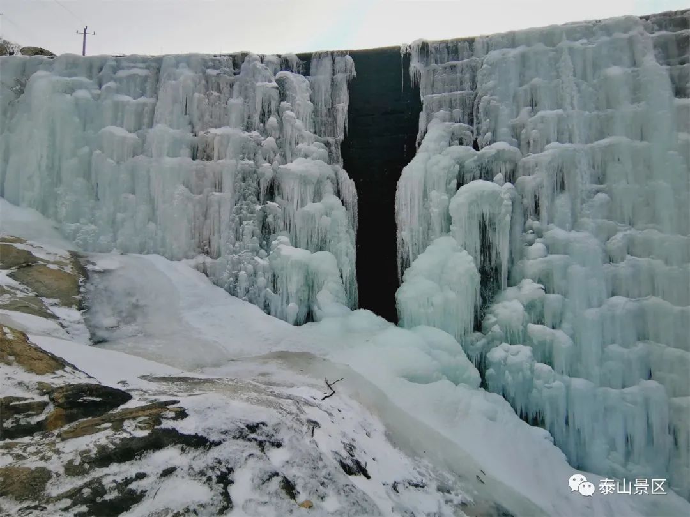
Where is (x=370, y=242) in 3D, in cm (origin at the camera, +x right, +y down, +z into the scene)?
(38, -23, 680)

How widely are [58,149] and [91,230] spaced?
4.45 ft

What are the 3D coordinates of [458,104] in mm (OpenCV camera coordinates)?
(1607, -2187, 6547)

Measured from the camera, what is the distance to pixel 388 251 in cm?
674

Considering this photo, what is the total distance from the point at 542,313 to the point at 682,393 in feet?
5.40

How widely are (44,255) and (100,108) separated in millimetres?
2477

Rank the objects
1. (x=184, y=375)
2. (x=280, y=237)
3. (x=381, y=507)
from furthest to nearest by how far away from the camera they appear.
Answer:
(x=280, y=237), (x=184, y=375), (x=381, y=507)

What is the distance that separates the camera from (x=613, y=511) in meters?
4.55

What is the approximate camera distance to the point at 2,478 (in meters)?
2.45

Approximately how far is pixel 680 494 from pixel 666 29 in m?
5.57

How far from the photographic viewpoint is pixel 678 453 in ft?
16.7

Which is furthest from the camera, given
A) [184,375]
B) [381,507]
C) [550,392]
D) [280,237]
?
[280,237]

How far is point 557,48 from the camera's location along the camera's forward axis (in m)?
6.15

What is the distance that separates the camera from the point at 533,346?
18.3ft

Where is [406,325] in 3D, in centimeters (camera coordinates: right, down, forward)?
(80, 88, 608)

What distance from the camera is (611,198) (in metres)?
5.68

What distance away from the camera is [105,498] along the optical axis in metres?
2.44

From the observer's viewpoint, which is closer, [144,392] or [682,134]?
[144,392]

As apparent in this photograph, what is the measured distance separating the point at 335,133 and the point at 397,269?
2253 mm

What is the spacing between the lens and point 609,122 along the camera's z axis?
580cm

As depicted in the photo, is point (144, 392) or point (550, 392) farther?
point (550, 392)

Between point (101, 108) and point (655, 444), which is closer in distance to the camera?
point (655, 444)

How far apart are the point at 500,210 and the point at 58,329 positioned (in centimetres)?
530
